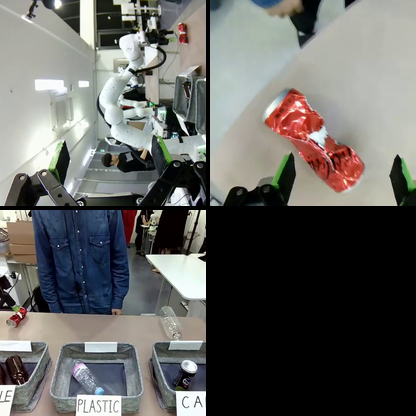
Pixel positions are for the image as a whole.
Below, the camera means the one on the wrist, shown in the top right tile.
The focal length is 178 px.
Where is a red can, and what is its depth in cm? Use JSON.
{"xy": [313, 142], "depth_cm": 17.9}
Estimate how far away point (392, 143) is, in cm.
24.3
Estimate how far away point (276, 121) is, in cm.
17.2
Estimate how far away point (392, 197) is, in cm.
25.6
